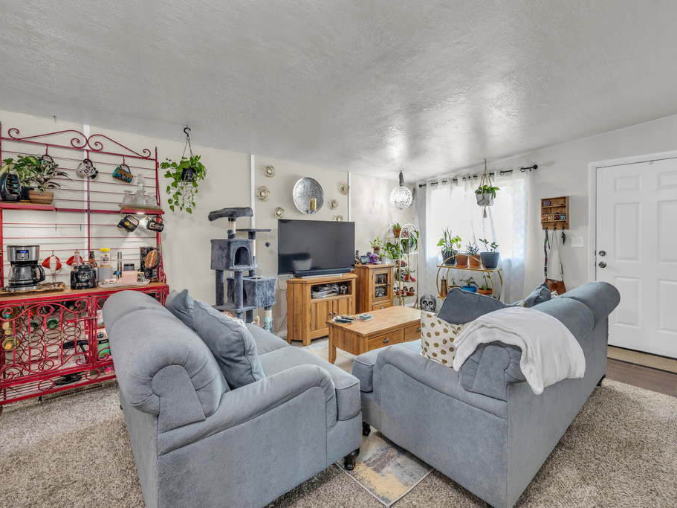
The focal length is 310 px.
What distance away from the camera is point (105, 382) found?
9.50 feet

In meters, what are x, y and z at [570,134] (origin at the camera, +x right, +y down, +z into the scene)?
(2.50, -1.29, 3.25)

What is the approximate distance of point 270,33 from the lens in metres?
1.65

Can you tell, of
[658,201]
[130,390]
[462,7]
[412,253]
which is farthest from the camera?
[412,253]

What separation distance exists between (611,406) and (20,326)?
438 centimetres

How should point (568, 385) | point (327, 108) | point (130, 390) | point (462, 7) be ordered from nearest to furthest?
point (130, 390), point (462, 7), point (568, 385), point (327, 108)

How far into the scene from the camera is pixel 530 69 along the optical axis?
1969mm

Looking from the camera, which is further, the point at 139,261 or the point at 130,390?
the point at 139,261

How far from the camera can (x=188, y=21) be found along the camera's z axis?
5.12 feet

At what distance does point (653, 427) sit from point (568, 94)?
2398 millimetres

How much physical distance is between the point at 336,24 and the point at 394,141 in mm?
1910

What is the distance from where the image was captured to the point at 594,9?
1.45 metres

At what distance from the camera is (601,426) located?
1.98 m

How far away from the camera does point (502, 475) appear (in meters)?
1.27

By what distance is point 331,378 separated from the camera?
1.68 m

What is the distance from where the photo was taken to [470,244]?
468 centimetres

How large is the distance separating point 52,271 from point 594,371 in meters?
4.42

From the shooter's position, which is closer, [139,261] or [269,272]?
[139,261]

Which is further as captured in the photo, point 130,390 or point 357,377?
point 357,377

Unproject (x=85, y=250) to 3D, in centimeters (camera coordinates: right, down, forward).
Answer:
(-228, -3, 294)

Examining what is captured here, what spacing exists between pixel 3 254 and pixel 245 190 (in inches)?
84.1

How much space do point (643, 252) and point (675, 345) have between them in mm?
960

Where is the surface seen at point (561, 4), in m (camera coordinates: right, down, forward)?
(1.05, -1.17, 1.42)
